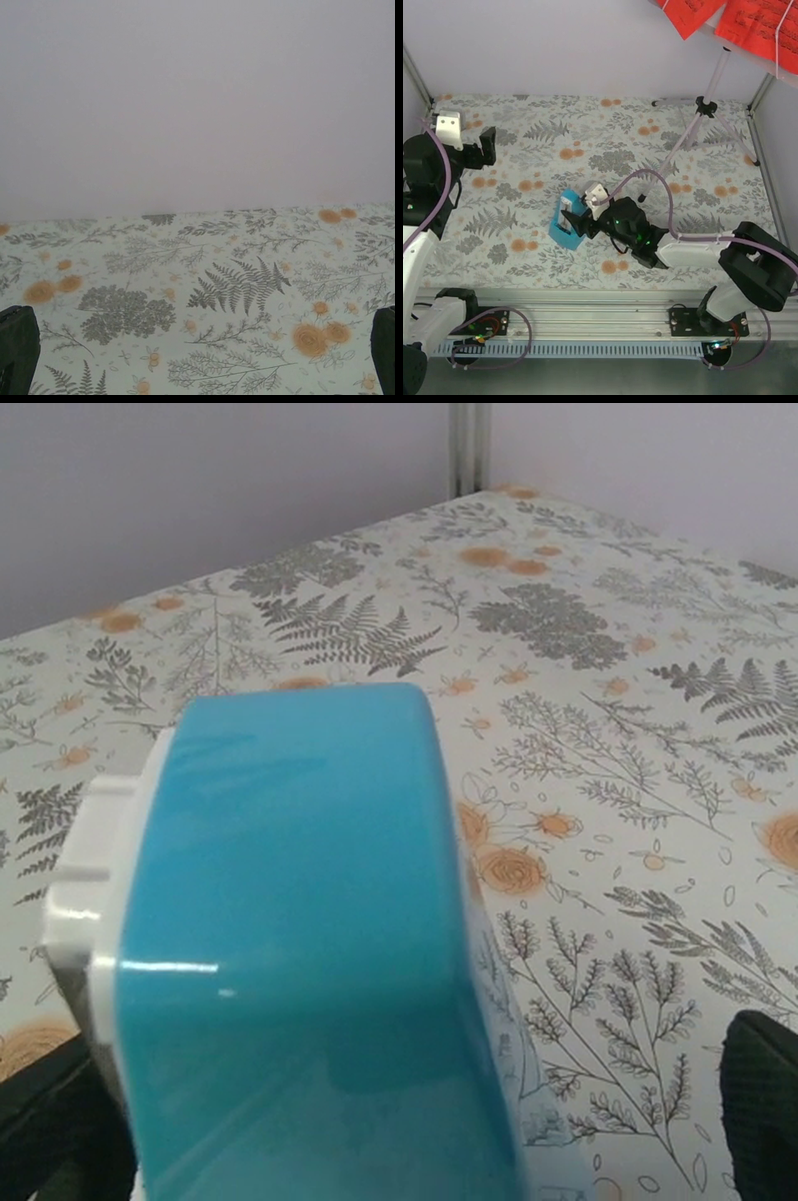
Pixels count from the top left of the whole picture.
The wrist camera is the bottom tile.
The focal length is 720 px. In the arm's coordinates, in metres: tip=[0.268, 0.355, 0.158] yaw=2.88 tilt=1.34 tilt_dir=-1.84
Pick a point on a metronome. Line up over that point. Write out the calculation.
Metronome: at (293, 936)
Where the gripper would land: (439, 1062)
Gap right in the picture ~ -0.009 m
Gap up in the picture ~ -0.020 m (measured parallel to the ground, though from here the point appears above the landing spot)
Picture right, in the arm's axes = (cos(yaw), sin(yaw)) = (cos(2.88), sin(2.88)) = (-0.966, 0.259)
Picture up, in the arm's axes = (-sin(yaw), cos(yaw)) = (-0.259, -0.966)
Move = gap right * picture right + gap up * picture up = -0.009 * (-0.966, 0.259) + (-0.020) * (-0.259, -0.966) = (0.014, 0.017) m
New position = tip + move = (0.268, 0.355) + (0.014, 0.017) = (0.282, 0.372) m
Length of the move = sqrt(0.014**2 + 0.017**2) = 0.022 m
Lined up already (within 0.02 m)? 0.022 >= 0.02, so no
